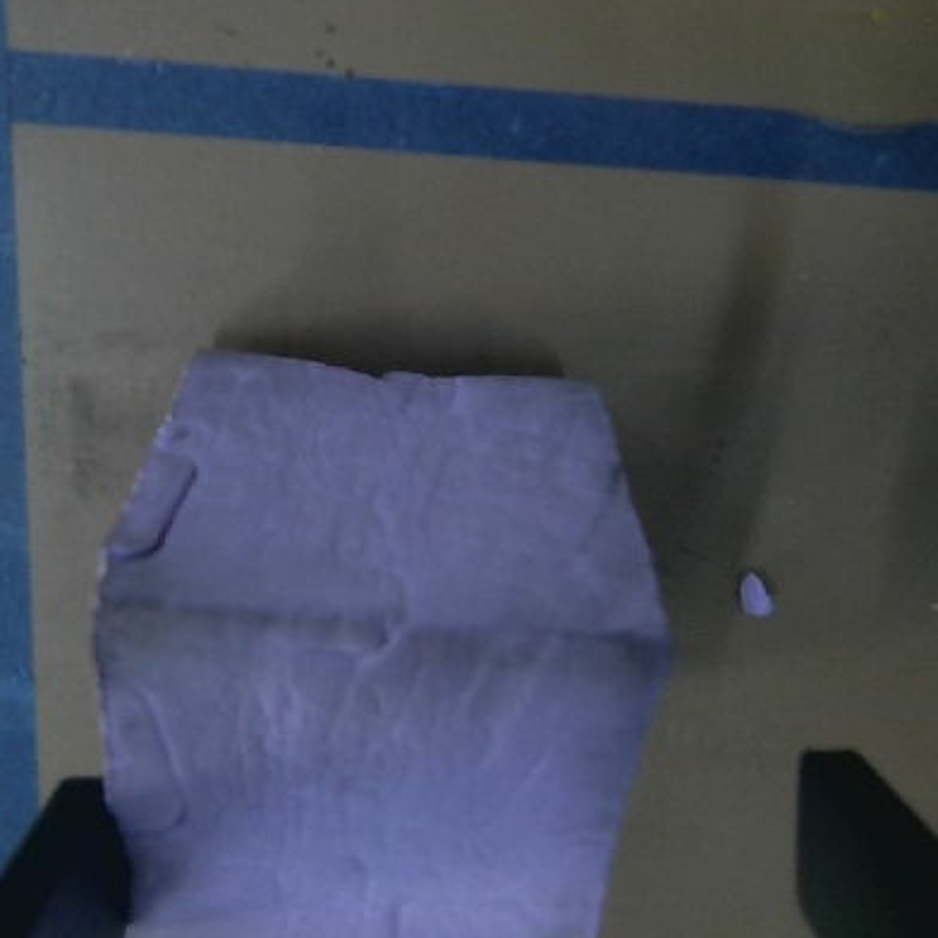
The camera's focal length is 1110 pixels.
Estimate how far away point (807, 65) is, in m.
0.153
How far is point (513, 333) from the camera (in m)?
0.168
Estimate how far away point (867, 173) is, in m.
0.159
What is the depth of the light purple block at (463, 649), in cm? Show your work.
Actual span ~ 5.9 cm
Opposite edges: (96, 649), (666, 649)
Span in the image = 666 - 96 = 570 px
Distance from the camera = focal length * actual span / span in the image = 1110 * 5.9 / 570 = 11.5 cm
